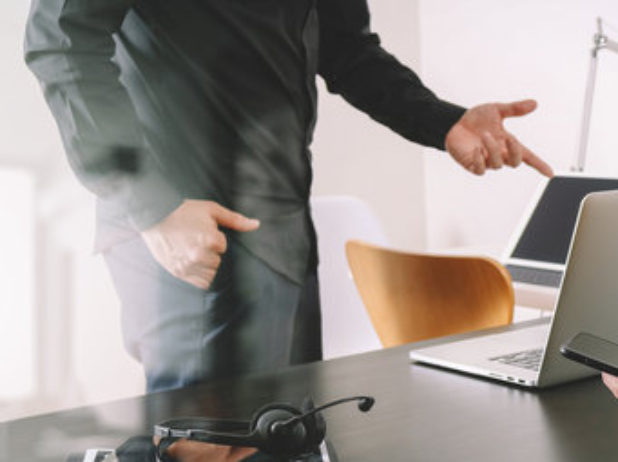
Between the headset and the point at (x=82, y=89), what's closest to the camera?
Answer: the headset
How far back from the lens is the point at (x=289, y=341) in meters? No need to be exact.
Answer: 2.2 m
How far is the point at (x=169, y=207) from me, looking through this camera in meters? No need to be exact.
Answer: 1.9 m
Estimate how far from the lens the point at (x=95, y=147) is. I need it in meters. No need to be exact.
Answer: 1.9 m
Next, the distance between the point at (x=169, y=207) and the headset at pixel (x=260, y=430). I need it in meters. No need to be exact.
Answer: 0.7 m
